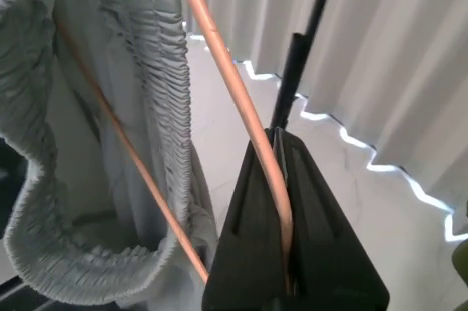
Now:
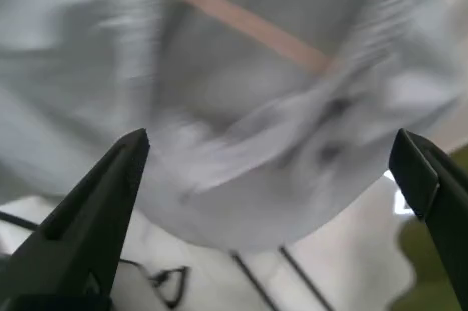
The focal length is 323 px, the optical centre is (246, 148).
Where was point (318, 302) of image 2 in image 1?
out of view
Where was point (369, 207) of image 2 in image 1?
[417, 237]
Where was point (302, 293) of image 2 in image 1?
out of view
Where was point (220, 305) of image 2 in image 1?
out of view
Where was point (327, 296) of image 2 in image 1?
out of view
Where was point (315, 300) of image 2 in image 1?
out of view
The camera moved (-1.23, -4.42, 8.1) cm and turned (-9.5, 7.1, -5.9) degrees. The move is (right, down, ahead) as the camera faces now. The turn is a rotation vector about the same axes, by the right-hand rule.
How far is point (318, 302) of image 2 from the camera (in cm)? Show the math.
Match in image 1: out of view, so can't triangulate
Depth by eye ≈ 102.0 cm
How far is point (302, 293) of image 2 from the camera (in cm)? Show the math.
Match in image 1: out of view, so can't triangulate
Depth by eye ≈ 102.0 cm
